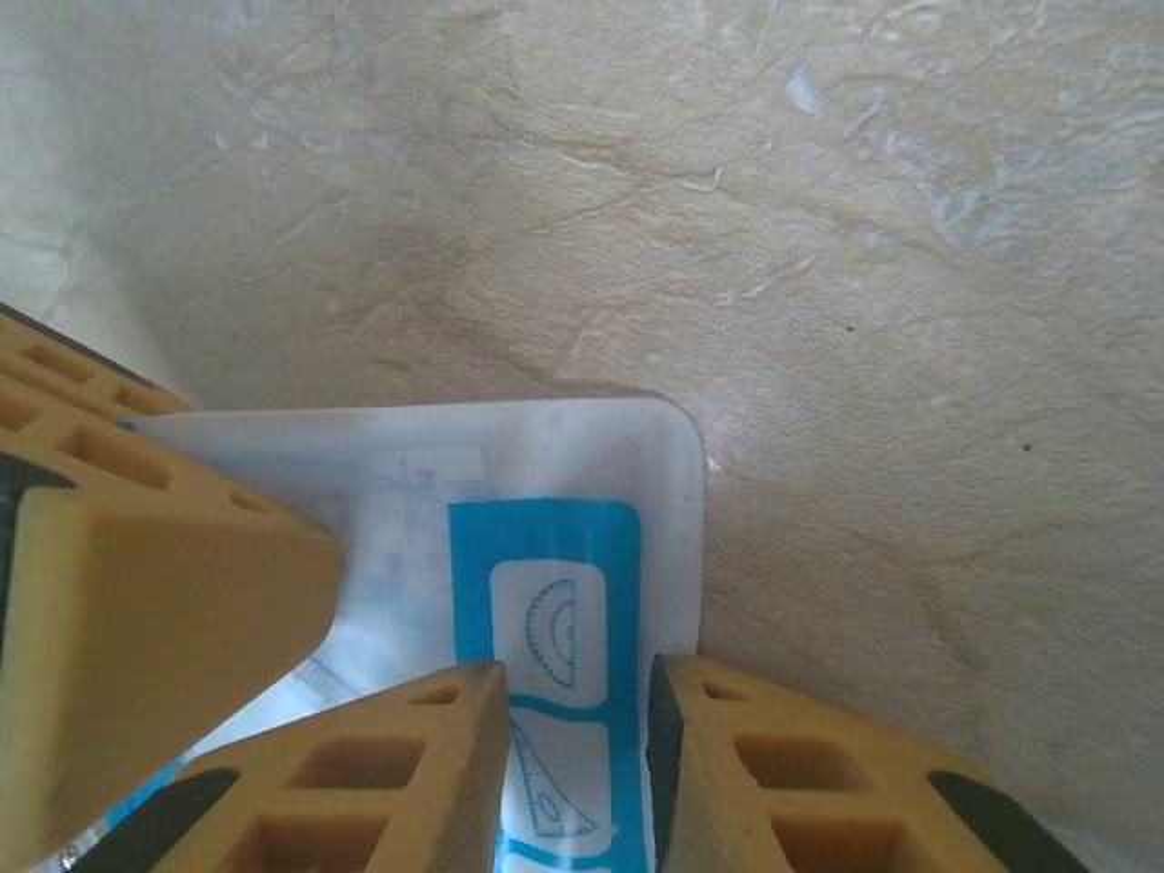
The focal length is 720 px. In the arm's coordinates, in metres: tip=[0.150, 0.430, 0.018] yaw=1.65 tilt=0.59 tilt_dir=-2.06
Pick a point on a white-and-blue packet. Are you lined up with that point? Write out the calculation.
White-and-blue packet: at (582, 548)
Spot straight below the gripper: (583, 690)
Error right in the image: about 0.000 m
Error up in the image: about 0.019 m
Image right, in the arm's axes = (cos(yaw), sin(yaw)) = (cos(1.65), sin(1.65)) = (-0.079, 0.997)
Image up, in the arm's axes = (-sin(yaw), cos(yaw)) = (-0.997, -0.079)
Move = error right * image right + error up * image up = 0.000 * (-0.079, 0.997) + 0.019 * (-0.997, -0.079) = (-0.019, -0.002) m
Target = tip + move = (0.150, 0.430) + (-0.019, -0.002) = (0.131, 0.428) m
Length of the move = sqrt((-0.019)^2 + (-0.002)^2) = 0.019 m
Lined up (within 0.02 m)? 0.019 < 0.02, so yes
